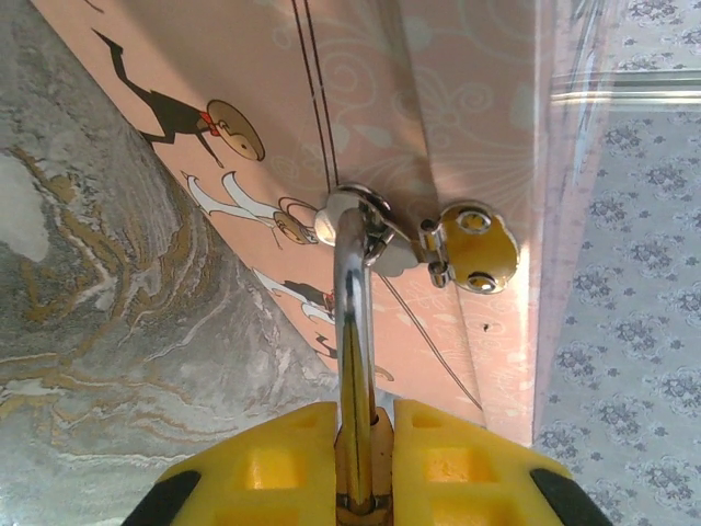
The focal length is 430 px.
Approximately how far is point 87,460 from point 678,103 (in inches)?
31.31

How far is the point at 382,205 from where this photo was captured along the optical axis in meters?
0.070

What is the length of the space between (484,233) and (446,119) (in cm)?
2.1

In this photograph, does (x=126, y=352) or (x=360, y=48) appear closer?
(x=360, y=48)

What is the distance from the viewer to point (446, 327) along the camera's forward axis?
0.325ft

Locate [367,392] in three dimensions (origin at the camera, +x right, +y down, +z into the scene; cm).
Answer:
(0.2, 2.0, 6.7)

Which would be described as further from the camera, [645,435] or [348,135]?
[645,435]

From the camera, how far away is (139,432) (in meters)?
0.111

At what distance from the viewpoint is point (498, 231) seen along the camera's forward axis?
0.063m

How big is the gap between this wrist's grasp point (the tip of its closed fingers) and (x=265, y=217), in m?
0.050

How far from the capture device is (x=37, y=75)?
0.255 ft

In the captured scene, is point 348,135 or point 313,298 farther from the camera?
point 313,298

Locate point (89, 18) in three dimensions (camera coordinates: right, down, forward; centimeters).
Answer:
(-4.3, -3.9, 6.8)

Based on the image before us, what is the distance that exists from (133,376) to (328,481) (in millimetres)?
68

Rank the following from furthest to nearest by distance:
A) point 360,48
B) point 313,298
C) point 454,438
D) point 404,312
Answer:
point 313,298 > point 404,312 > point 454,438 > point 360,48

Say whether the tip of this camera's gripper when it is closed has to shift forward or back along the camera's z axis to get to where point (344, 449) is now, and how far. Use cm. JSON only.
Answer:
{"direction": "back", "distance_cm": 2.4}

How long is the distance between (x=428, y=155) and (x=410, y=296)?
4.3 centimetres

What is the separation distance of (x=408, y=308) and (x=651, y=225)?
2.157ft

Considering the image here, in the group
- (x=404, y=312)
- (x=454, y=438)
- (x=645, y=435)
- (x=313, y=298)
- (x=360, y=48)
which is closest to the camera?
(x=360, y=48)

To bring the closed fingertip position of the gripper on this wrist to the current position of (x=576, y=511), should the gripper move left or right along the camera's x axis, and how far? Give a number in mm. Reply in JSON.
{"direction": "right", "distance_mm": 26}

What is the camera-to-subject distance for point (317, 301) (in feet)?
0.419

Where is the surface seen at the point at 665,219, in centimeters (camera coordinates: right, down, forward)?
(43.9, -6.2, 60.2)

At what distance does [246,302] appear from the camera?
137mm

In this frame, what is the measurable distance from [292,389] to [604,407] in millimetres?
572

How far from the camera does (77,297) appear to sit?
9.1 centimetres

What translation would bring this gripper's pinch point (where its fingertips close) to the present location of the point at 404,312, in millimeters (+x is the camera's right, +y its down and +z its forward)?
(10, -23, 9)

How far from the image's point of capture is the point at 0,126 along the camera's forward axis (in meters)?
0.075
